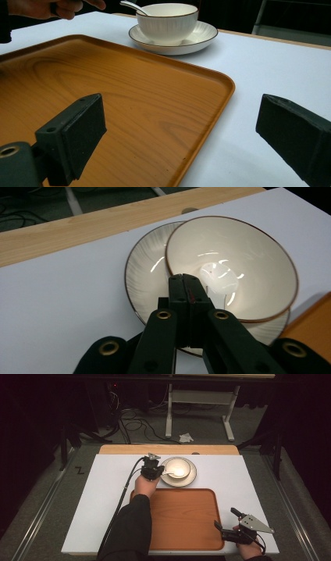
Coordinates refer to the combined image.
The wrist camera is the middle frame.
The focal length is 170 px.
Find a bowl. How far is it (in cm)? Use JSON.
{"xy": [235, 265], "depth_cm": 18.6}
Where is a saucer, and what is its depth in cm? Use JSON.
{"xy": [146, 276], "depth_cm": 20.4}
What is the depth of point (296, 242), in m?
0.287
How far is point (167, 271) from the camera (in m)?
0.137
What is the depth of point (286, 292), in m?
0.141
